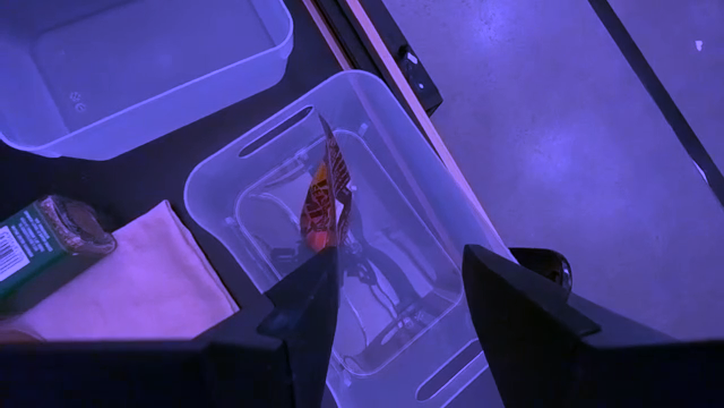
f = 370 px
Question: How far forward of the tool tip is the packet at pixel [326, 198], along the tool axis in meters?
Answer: 0.114 m

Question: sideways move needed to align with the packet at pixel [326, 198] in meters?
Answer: 0.032 m to the left

